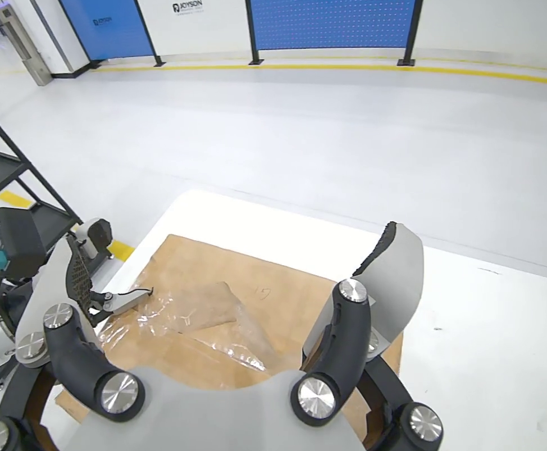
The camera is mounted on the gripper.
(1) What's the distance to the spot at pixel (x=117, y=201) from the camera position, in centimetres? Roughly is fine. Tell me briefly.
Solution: The spot at pixel (x=117, y=201) is at a depth of 166 cm.
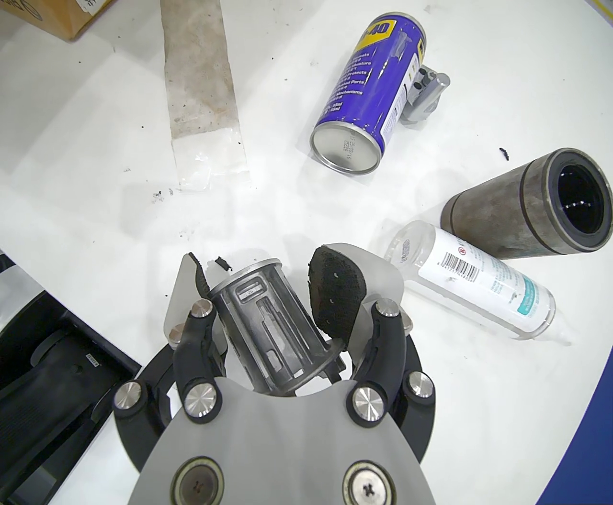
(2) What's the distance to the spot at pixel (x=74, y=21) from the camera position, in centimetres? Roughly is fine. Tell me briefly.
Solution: The spot at pixel (x=74, y=21) is at a depth of 15 cm.
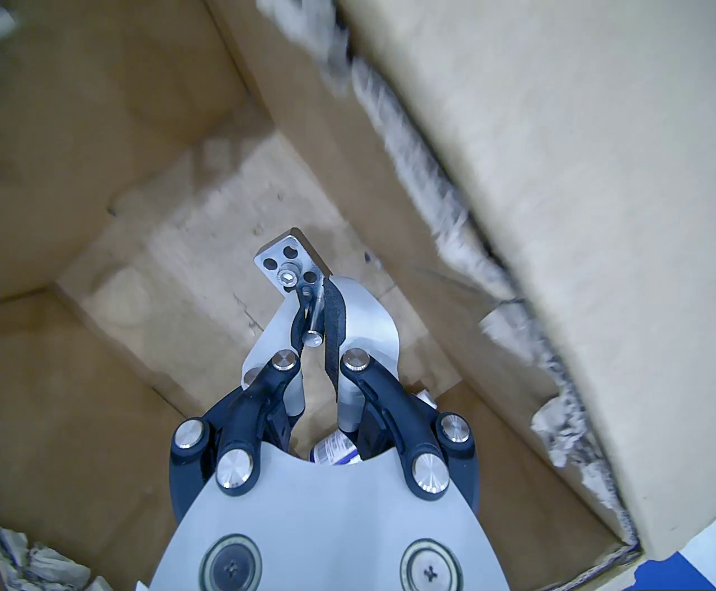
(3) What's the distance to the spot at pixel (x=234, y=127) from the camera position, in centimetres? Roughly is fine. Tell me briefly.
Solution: The spot at pixel (x=234, y=127) is at a depth of 19 cm.
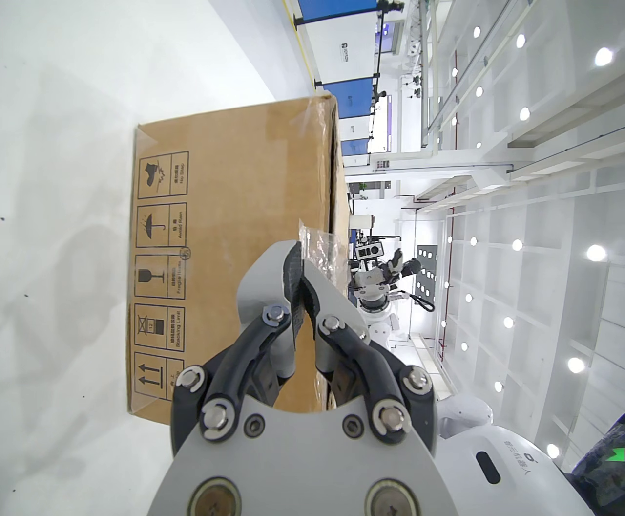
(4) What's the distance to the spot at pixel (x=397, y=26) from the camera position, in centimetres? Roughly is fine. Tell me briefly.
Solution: The spot at pixel (x=397, y=26) is at a depth of 461 cm.
